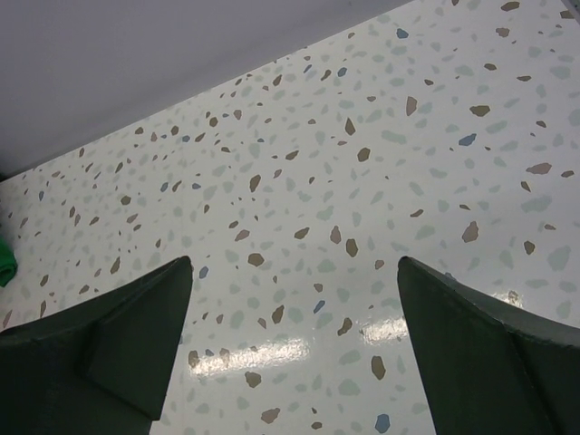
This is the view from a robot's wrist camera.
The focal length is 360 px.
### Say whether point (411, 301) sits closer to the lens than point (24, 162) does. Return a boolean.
true

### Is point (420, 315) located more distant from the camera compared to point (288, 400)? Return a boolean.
false

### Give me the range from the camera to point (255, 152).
The scene depth at point (255, 152) is 47.4 cm.

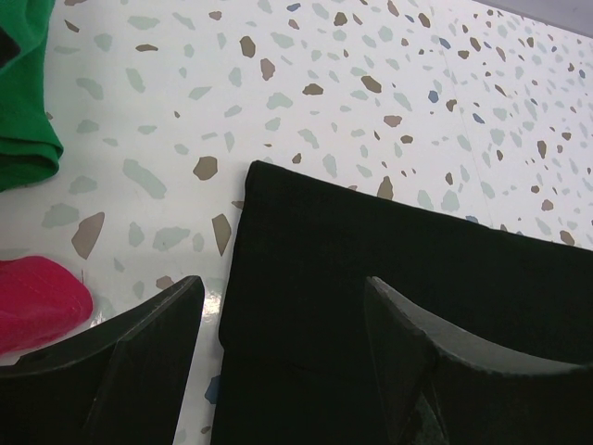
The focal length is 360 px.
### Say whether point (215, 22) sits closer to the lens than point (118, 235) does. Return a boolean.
false

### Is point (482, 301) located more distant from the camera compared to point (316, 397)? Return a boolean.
true

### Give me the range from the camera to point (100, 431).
The scene depth at point (100, 431) is 7.2 cm.

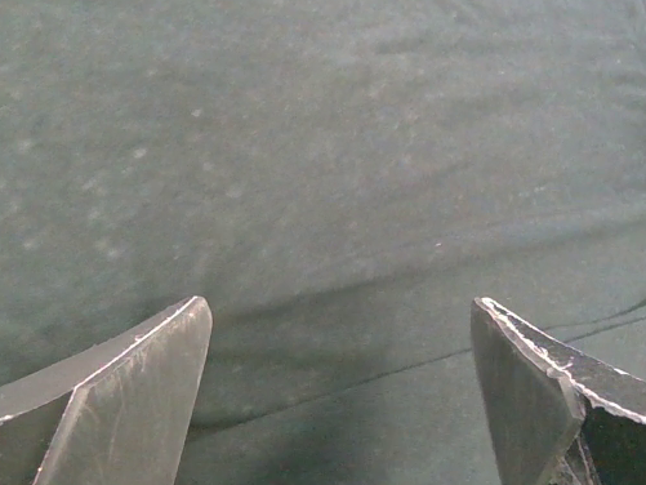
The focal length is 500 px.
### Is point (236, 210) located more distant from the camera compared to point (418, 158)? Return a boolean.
false

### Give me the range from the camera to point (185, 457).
The scene depth at point (185, 457) is 14.8 cm.

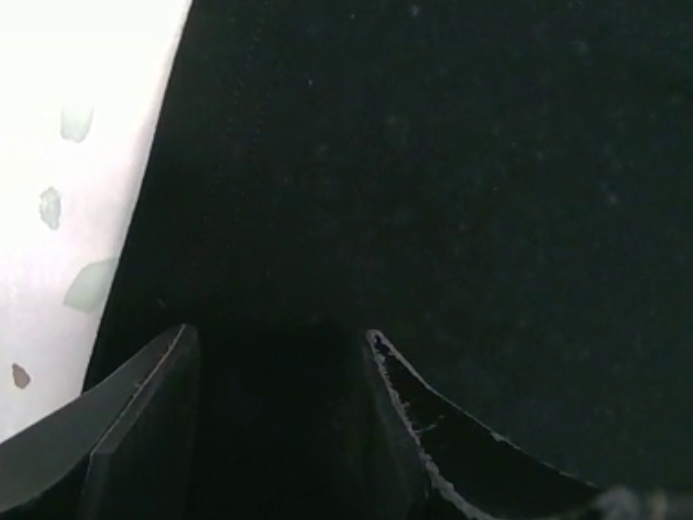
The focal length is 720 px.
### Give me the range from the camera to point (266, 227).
The scene depth at point (266, 227) is 15.6 cm.

